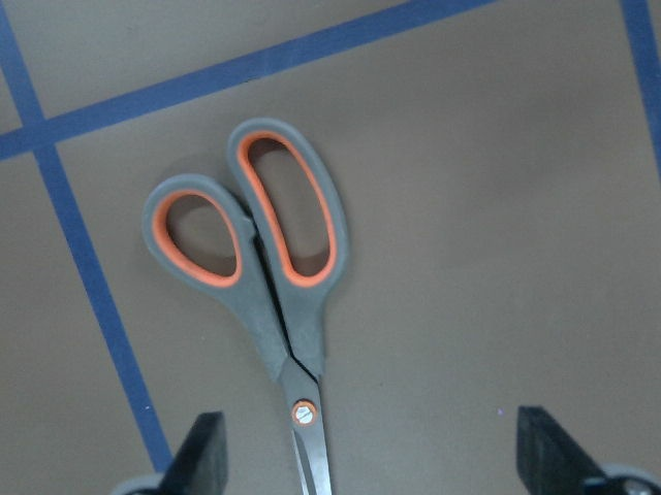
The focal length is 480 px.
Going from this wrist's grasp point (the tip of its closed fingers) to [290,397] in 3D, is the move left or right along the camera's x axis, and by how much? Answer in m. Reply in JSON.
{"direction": "left", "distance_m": 0.029}

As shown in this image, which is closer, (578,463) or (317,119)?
(578,463)

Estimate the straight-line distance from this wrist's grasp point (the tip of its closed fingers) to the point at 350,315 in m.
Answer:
0.042

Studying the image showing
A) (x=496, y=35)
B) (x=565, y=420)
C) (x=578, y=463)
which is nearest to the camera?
(x=578, y=463)

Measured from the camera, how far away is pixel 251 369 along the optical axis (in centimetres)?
19.1

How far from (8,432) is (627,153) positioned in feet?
0.882

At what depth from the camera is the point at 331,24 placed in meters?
0.172

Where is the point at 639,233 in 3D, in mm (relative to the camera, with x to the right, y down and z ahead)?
(117, -6, 181)

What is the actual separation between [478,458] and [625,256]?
0.099 metres

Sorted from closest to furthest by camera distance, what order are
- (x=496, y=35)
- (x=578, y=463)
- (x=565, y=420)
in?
(x=578, y=463), (x=496, y=35), (x=565, y=420)

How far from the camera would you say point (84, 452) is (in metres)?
0.198

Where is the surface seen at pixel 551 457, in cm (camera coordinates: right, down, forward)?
(5.6, 5.4, 12.3)

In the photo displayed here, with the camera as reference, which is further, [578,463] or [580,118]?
[580,118]

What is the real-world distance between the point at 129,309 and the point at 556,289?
16.6 cm

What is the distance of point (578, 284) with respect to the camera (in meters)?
0.185

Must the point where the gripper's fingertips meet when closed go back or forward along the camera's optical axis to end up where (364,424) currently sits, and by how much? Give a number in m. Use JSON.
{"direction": "forward", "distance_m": 0.034}

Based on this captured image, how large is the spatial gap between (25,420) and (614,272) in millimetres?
243

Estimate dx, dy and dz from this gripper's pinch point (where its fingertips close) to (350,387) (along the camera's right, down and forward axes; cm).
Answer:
(-0.5, -0.2, 3.1)

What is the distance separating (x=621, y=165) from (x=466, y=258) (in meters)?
0.066

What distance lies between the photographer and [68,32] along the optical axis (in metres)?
0.174

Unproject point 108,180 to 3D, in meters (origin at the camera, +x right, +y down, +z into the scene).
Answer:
(-0.084, -0.026, 0.181)

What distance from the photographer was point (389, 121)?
0.579ft

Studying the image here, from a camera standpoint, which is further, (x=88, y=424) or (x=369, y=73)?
(x=88, y=424)

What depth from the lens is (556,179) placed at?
17.9 centimetres

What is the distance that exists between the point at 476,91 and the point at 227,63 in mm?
91

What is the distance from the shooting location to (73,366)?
193 millimetres

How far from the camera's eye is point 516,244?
0.599ft
